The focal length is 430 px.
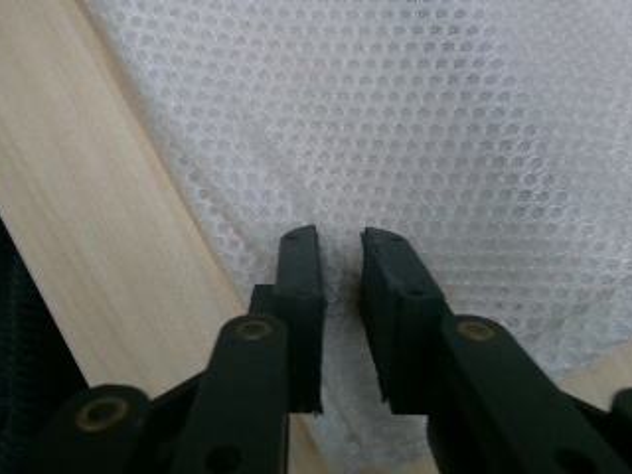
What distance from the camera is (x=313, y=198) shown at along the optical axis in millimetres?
100

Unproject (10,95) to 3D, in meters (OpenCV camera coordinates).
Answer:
(-0.086, -0.040, 0.117)

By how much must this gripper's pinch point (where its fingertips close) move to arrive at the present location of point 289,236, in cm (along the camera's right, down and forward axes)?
(-1.1, -0.7, -2.0)

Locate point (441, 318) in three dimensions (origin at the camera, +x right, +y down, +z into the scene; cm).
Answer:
(2.1, 1.4, 7.2)

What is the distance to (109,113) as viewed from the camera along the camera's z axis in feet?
0.383

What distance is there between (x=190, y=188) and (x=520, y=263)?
83mm

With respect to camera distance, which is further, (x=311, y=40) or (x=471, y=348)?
(x=311, y=40)

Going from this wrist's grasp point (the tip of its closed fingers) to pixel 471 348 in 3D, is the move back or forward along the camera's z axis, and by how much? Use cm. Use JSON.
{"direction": "back", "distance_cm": 4.9}

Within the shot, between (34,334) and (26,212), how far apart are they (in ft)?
0.130

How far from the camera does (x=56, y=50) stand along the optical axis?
118mm

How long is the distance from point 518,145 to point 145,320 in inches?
4.24

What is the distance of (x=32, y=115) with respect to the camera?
0.117m

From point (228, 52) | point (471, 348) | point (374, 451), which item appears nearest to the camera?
point (471, 348)

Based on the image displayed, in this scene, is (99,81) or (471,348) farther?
(99,81)

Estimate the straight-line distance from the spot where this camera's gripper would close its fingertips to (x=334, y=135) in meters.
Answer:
0.033

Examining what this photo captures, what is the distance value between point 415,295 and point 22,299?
12.2cm

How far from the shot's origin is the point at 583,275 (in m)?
0.109

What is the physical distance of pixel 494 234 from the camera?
96 millimetres

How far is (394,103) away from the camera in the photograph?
0.373 feet

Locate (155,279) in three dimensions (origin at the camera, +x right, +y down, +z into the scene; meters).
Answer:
(-0.043, 0.011, 0.114)

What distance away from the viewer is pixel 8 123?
117 mm

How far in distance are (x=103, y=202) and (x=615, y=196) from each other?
0.440 feet

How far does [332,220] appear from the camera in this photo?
0.322 feet

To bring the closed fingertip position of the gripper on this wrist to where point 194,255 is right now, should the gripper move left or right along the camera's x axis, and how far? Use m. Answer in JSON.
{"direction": "left", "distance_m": 0.038}

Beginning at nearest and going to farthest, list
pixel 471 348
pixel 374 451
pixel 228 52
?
1. pixel 471 348
2. pixel 374 451
3. pixel 228 52

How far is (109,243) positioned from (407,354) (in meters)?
0.085

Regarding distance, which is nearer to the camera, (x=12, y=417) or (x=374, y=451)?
(x=374, y=451)
